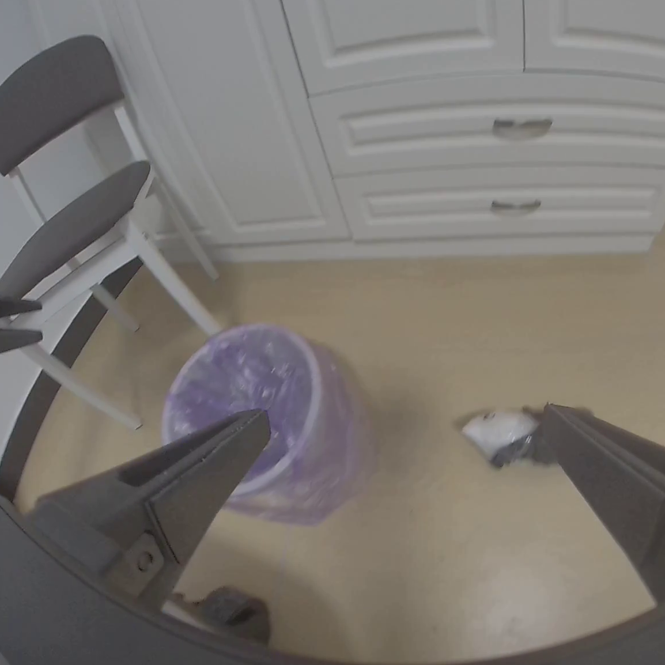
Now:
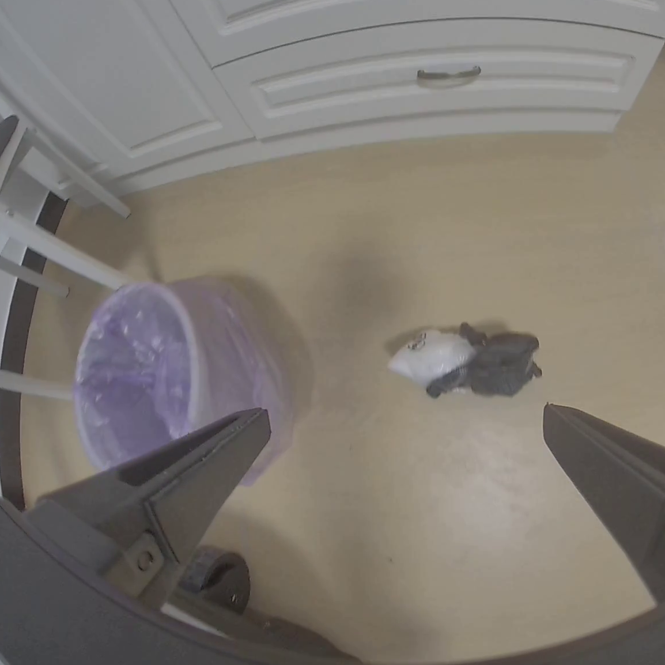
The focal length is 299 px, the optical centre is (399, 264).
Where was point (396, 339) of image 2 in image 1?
[463, 417]
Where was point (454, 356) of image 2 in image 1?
[520, 427]
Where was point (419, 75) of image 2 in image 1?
[493, 205]
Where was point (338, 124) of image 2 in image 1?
[422, 237]
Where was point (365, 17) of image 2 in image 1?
[458, 158]
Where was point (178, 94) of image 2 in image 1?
[300, 191]
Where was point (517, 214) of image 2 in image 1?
[568, 319]
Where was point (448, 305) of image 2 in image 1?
[510, 391]
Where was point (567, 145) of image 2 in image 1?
[609, 263]
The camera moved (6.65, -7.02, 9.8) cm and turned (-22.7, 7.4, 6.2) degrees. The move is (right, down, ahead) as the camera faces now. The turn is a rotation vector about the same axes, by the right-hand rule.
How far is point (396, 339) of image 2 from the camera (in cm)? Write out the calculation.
Same point in image 1: (463, 417)
Lens distortion: too large to triangulate
Estimated depth: about 46.5 cm
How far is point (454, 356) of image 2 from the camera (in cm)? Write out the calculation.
Same point in image 1: (520, 427)
Lens distortion: too large to triangulate
Estimated depth: about 37.3 cm
